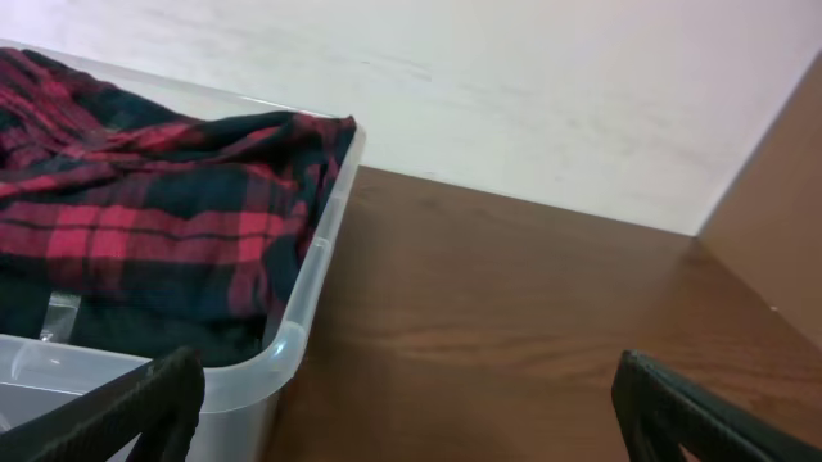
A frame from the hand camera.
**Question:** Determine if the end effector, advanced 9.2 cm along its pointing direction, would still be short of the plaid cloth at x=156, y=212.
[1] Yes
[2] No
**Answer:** 1

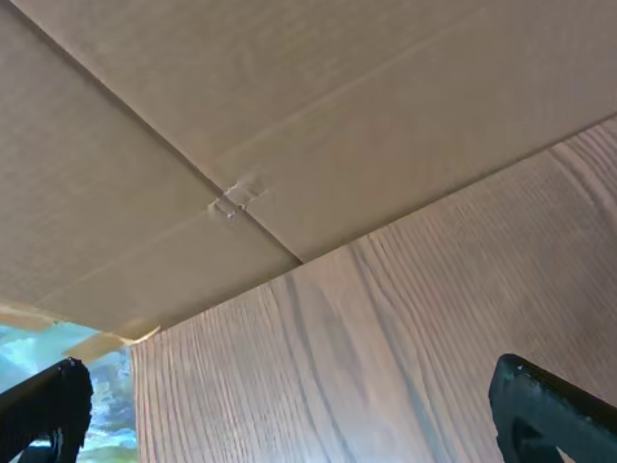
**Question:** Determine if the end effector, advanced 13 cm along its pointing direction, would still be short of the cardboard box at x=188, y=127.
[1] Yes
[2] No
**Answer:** 1

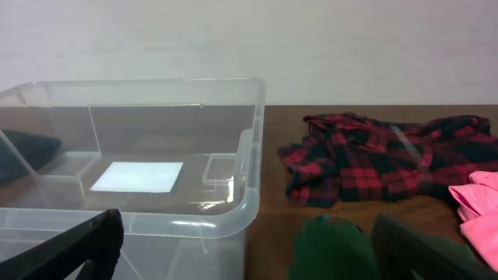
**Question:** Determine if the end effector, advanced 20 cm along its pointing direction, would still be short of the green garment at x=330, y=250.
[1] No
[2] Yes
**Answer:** 1

